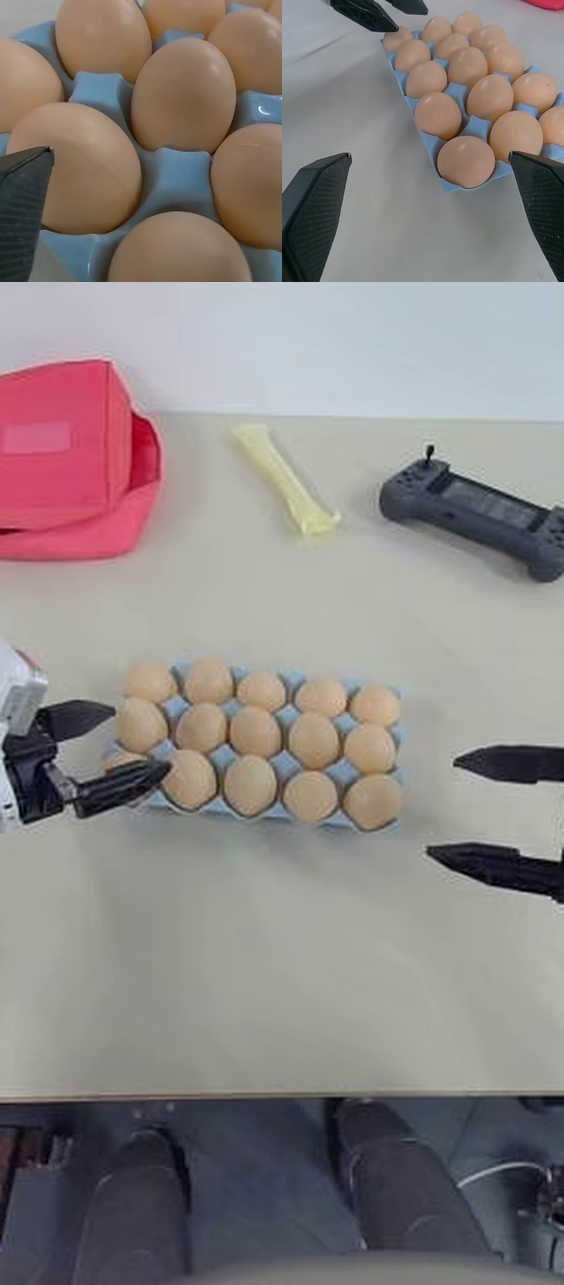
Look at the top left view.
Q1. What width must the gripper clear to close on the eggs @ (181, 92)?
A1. Approx. 36 mm.

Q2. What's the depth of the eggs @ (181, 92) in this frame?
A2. Approx. 136 mm.

